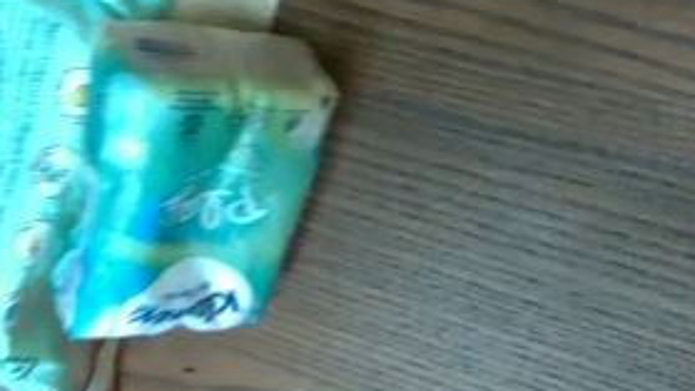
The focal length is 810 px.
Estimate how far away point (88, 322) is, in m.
0.190
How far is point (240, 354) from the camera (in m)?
0.243
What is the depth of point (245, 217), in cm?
18.9
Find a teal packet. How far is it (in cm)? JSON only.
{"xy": [210, 95], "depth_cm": 16.4}
